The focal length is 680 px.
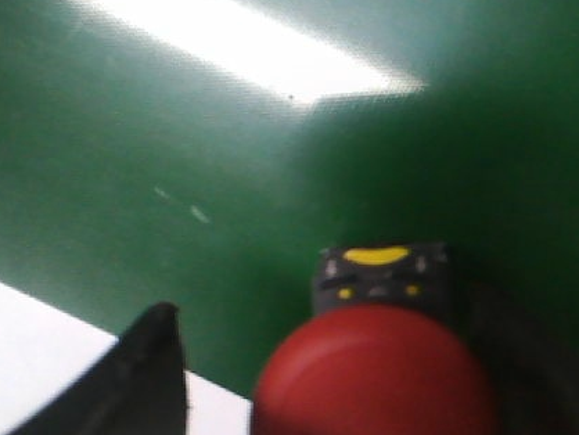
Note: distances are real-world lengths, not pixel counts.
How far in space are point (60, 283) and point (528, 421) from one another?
0.141 meters

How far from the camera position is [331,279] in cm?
12.2

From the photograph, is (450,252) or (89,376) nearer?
(89,376)

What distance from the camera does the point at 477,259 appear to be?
0.169 metres

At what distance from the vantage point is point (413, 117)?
0.167 meters

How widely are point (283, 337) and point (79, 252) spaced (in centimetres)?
5.8

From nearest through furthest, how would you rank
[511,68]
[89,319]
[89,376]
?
1. [89,376]
2. [511,68]
3. [89,319]

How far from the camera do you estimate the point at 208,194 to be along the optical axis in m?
0.178

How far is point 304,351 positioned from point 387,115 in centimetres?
8.4

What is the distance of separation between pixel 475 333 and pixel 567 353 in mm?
13

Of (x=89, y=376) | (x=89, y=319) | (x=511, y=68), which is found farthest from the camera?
(x=89, y=319)

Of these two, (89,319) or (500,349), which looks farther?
(89,319)

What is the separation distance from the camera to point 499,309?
4.10 inches

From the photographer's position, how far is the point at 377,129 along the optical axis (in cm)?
16.9

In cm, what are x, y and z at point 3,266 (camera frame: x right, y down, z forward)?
(-7.7, 1.3, 19.0)

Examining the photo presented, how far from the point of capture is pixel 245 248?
0.584ft

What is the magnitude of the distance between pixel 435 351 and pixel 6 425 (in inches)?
8.97

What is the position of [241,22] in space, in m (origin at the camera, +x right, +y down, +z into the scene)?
(-0.012, -0.050, 0.171)

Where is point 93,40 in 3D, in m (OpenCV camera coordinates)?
(-0.051, -0.046, 0.179)

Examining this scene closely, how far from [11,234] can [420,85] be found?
0.115 m

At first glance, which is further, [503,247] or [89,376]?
[503,247]

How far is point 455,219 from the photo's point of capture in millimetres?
169

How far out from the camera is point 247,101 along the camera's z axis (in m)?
0.174
